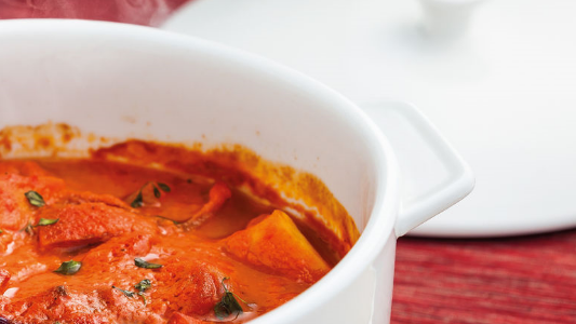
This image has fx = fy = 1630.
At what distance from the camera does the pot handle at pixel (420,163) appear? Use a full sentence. The pot handle at pixel (420,163) appears at a camera distance of 384 mm.
